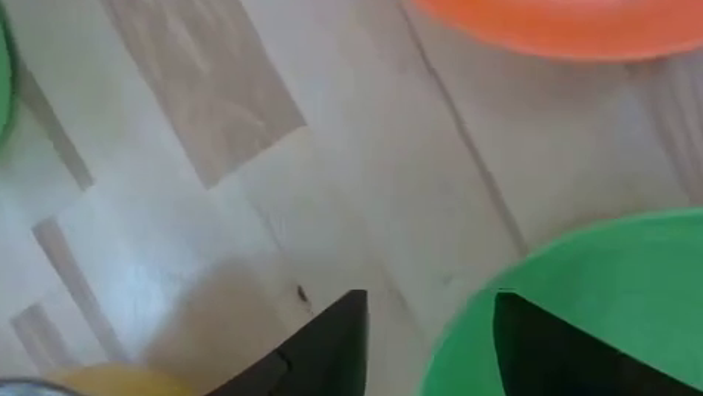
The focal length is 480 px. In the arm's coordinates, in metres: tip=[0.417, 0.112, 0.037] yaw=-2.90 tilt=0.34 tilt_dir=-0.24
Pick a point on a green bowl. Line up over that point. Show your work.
Green bowl: at (649, 345)
Spot straight below the gripper: (468, 262)
Error right in the picture ≈ 0.052 m
Error up in the picture ≈ -0.018 m
Picture right, in the arm's axes = (cos(yaw), sin(yaw)) = (cos(-2.90), sin(-2.90)) = (-0.971, -0.239)
Picture up, in the arm's axes = (-sin(yaw), cos(yaw)) = (0.239, -0.971)
Move = error right × picture right + error up × picture up = 0.052 × (-0.971, -0.239) + (-0.018) × (0.239, -0.971) = (-0.055, 0.005) m
Goal = tip + move = (0.417, 0.112) + (-0.055, 0.005) = (0.362, 0.117) m
Length of the move = √((-0.055)² + 0.005²) = 0.055 m
Lined up before moving (within 0.02 m)? 0.055 ≥ 0.02, so no
